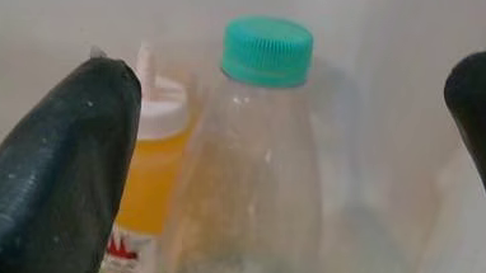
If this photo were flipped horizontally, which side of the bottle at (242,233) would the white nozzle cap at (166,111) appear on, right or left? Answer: Right.
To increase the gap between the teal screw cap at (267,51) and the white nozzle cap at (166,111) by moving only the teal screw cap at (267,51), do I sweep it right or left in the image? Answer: Right.
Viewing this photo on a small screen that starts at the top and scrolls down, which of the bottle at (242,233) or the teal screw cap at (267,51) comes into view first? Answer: The teal screw cap.
